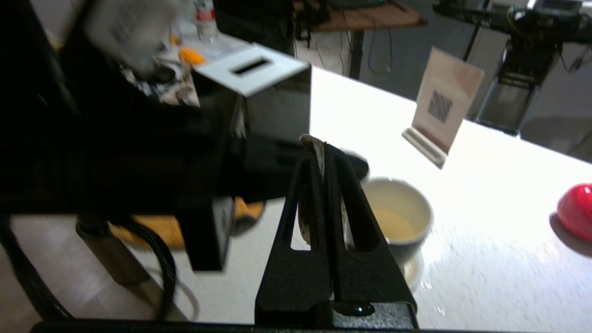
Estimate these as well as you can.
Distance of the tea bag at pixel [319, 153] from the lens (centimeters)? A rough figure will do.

about 12 centimeters

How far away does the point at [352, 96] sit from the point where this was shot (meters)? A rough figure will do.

about 0.68 meters

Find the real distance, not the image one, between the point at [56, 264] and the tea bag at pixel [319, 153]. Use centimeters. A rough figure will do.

about 152 centimeters

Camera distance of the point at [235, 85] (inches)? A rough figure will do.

about 17 inches

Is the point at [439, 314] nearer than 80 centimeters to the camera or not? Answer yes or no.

yes

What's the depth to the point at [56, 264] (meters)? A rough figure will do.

about 1.20 meters

